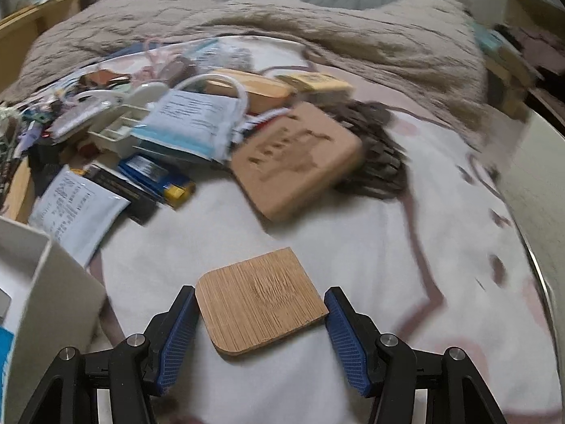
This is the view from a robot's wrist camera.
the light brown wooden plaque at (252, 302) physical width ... 52 mm
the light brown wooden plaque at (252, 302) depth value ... 107 mm
